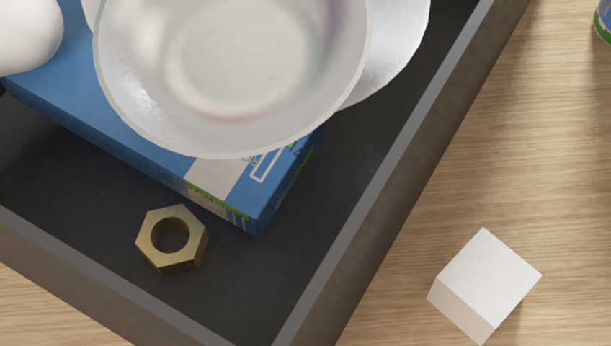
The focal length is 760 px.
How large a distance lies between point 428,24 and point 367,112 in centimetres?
9.0

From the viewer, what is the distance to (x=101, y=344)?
1.538 feet

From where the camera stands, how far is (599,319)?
0.473 meters

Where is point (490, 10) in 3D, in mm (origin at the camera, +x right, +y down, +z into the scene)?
(91, -80, 375)

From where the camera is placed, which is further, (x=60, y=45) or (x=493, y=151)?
(x=493, y=151)

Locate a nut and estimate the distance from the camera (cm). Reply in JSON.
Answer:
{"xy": [163, 224], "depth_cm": 48.8}

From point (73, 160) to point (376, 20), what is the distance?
0.742ft

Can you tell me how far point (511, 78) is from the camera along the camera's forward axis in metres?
0.551

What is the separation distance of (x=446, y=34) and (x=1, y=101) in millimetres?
327

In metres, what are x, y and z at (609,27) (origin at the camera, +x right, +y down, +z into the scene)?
(0.219, -0.105, 0.547)

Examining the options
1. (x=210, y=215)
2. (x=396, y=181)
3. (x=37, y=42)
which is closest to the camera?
(x=396, y=181)

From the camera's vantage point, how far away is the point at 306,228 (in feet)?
1.634

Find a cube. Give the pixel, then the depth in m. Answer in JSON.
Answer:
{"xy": [482, 285], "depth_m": 0.438}

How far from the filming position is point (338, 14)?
1.371 feet

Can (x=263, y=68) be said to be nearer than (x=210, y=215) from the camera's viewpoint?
Yes

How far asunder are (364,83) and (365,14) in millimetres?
54

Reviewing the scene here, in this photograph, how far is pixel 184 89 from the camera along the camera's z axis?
423 millimetres

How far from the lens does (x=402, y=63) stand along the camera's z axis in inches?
17.70

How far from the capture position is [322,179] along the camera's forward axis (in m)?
0.514
